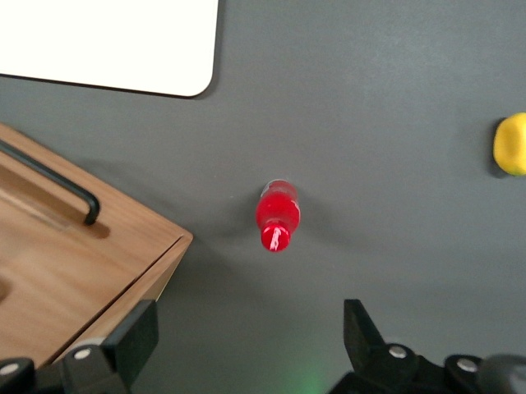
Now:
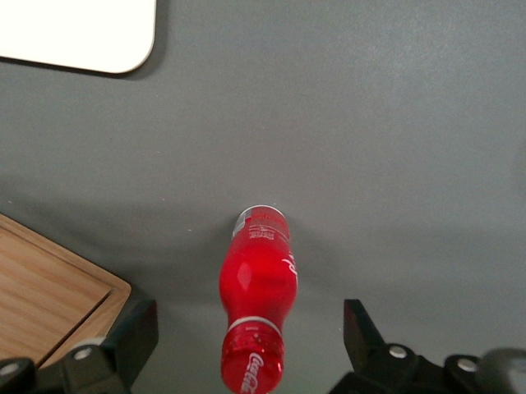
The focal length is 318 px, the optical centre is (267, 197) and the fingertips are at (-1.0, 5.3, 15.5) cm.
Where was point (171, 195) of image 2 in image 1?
[220, 173]
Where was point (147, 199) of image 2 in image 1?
[204, 176]
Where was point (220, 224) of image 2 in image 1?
[251, 192]
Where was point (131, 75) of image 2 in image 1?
[196, 97]
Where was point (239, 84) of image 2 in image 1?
[265, 101]
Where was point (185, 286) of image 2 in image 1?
[228, 234]
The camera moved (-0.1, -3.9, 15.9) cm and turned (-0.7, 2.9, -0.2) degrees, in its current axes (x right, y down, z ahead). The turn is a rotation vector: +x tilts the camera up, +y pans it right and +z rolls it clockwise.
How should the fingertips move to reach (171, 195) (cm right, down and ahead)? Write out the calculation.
In image 1: (220, 173)
Lens distortion: small
Without the rotation = (220, 173) rotated by (0.7, -2.9, 0.2) degrees = (203, 169)
Parallax in x = 203 - 171 = 32 px
Pixels from centre = 203 - 267 = -64 px
Depth = (focal length * move right - pixels from centre * move ahead) / parallax = (318 * (-0.1) - (-64) * 15.9) / 32 = (-31.8 - (-1017.6)) / 32 = 985.8 / 32 = 30.8 cm
Right of the camera = (x - centre x) * depth / focal length = (171 - 267) * 30.8 / 318 = -9.3 cm
Down from the camera = (y - centre y) * depth / focal length = (195 - 197) * 30.8 / 318 = -0.2 cm
Offset = (right, down, depth) - fingertips = (-9.3, -0.2, 30.8) - (-1.0, 5.3, 15.5) = (-8.3, -5.5, 15.3) cm
Between the fingers? no
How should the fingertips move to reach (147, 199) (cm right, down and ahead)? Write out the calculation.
In image 1: (204, 176)
Lens distortion: small
Without the rotation = (204, 176) rotated by (0.7, -2.9, 0.2) degrees = (187, 172)
Parallax in x = 187 - 147 = 40 px
Pixels from centre = 187 - 267 = -80 px
Depth = (focal length * move right - pixels from centre * move ahead) / parallax = (318 * (-0.1) - (-80) * 15.9) / 40 = (-31.8 - (-1272)) / 40 = 1240.2 / 40 = 31.0 cm
Right of the camera = (x - centre x) * depth / focal length = (147 - 267) * 31.0 / 318 = -11.7 cm
Down from the camera = (y - centre y) * depth / focal length = (199 - 197) * 31.0 / 318 = 0.2 cm
Offset = (right, down, depth) - fingertips = (-11.7, 0.2, 31.0) - (-1.0, 5.3, 15.5) = (-10.7, -5.1, 15.5) cm
Between the fingers? no
